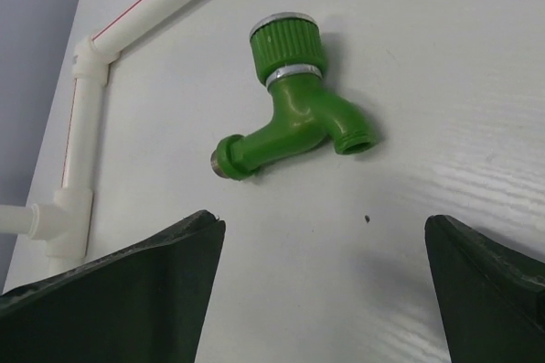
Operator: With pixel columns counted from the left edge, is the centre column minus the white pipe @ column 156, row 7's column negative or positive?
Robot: positive
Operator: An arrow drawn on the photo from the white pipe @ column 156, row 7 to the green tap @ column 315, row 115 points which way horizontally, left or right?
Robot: right
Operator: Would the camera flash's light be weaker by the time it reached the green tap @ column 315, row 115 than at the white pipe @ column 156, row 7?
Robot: no
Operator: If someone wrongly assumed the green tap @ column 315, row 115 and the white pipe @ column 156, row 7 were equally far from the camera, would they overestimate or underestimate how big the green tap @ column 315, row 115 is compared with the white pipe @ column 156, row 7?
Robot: overestimate
